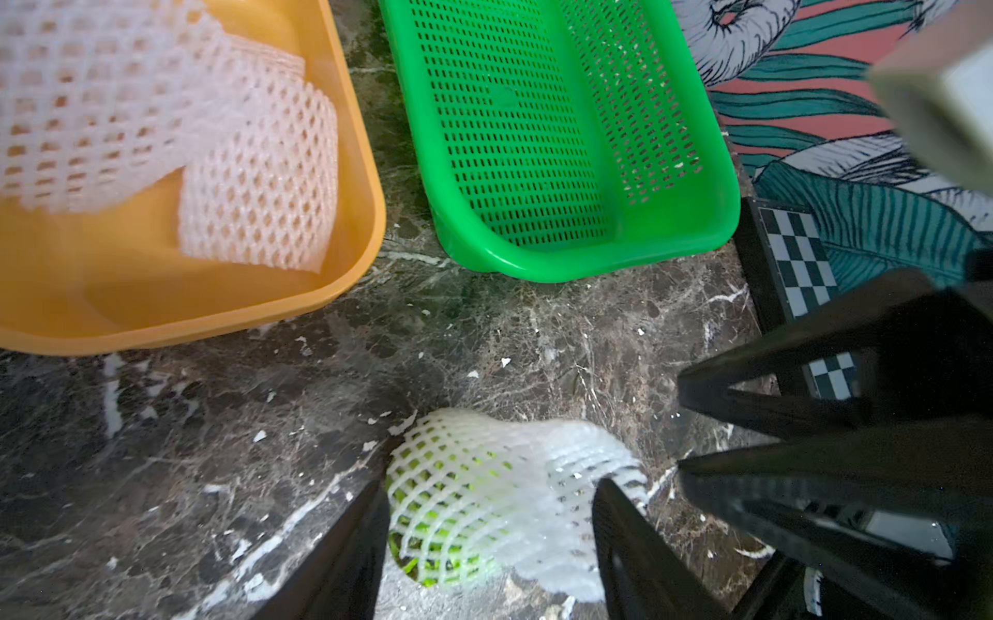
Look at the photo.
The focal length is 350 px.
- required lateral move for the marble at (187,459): Left.
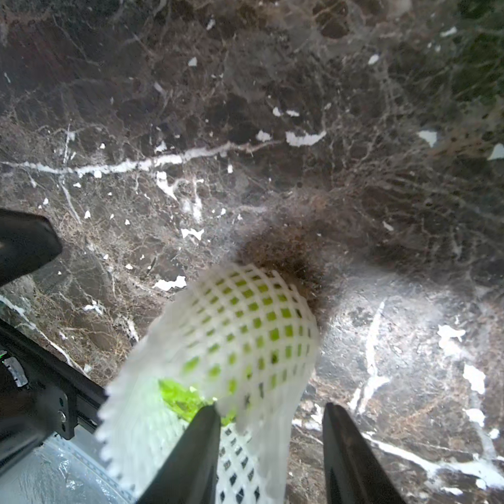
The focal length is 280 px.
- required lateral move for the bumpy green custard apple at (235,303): Left.
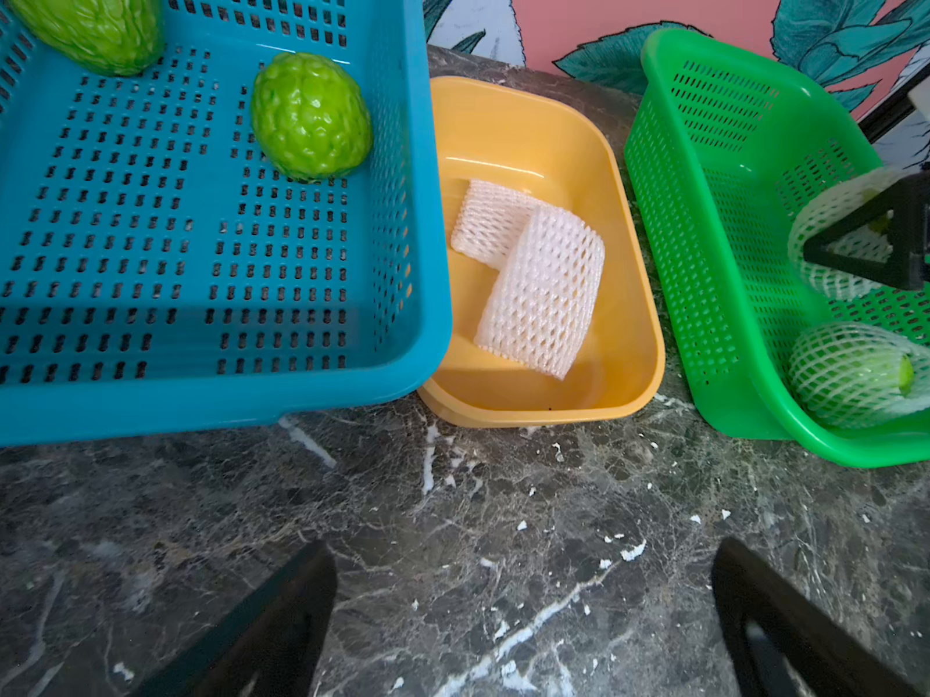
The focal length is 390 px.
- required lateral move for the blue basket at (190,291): Left.
